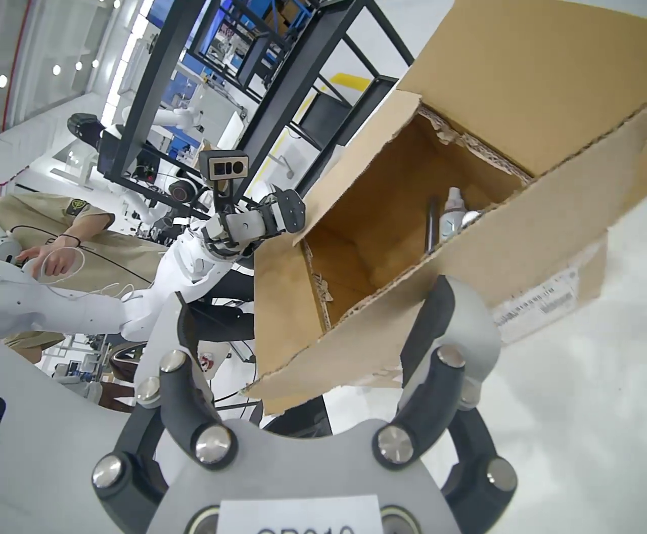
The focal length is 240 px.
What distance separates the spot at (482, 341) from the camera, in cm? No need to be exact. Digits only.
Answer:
7
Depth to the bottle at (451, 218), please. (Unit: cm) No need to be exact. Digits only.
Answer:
34
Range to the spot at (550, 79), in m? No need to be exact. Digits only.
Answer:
0.17
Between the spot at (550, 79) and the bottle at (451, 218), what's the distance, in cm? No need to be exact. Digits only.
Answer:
19
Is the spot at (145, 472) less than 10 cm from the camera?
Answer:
yes
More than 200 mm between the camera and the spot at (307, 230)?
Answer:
yes
